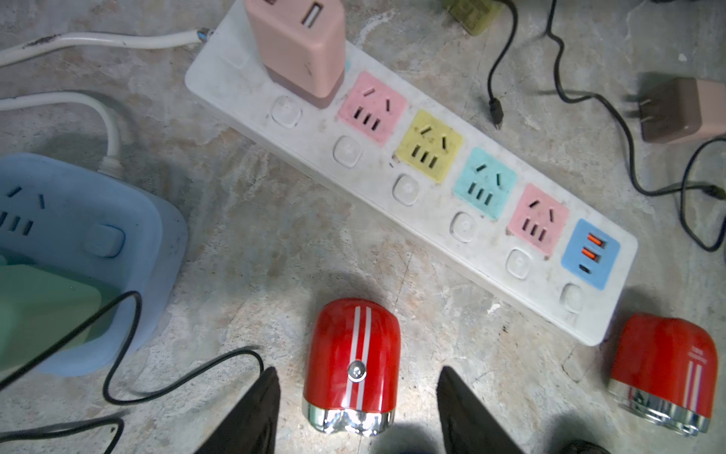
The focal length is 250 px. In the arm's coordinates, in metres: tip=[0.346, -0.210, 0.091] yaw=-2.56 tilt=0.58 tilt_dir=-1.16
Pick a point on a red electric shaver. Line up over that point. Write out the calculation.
Red electric shaver: pixel (354, 365)
Where the gripper would land: (349, 335)
Gap right in the picture ≈ 0.002 m
Gap up in the picture ≈ -0.015 m
Picture right, in the arm's axes = (cos(yaw), sin(yaw)) = (cos(-2.56), sin(-2.56)) = (-0.836, -0.549)
Picture up, in the arm's axes = (-sin(yaw), cos(yaw)) = (0.549, -0.836)
Move = gap right × picture right + gap up × picture up = 0.002 × (-0.836, -0.549) + (-0.015) × (0.549, -0.836) = (-0.010, 0.011) m
Goal = tip + move = (0.346, -0.210) + (-0.010, 0.011) = (0.336, -0.199) m
Distance to move = √((-0.010)² + 0.011²) = 0.015 m
Lined up before moving (within 0.02 m)? 0.015 < 0.02, so yes
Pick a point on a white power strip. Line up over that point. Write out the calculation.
White power strip: pixel (392, 220)
Where the gripper would land: (349, 335)
Gap right in the picture ≈ 0.027 m
Gap up in the picture ≈ 0.063 m
Picture right, in the arm's axes = (cos(yaw), sin(yaw)) = (cos(-2.56), sin(-2.56)) = (-0.836, -0.549)
Picture up, in the arm's axes = (-sin(yaw), cos(yaw)) = (0.549, -0.836)
Move = gap right × picture right + gap up × picture up = 0.027 × (-0.836, -0.549) + 0.063 × (0.549, -0.836) = (0.012, -0.067) m
Goal = tip + move = (0.346, -0.210) + (0.012, -0.067) = (0.358, -0.277) m
Distance to move = √(0.012² + (-0.067)²) = 0.068 m
Lined up before moving (within 0.02 m)? 0.068 ≥ 0.02, so no
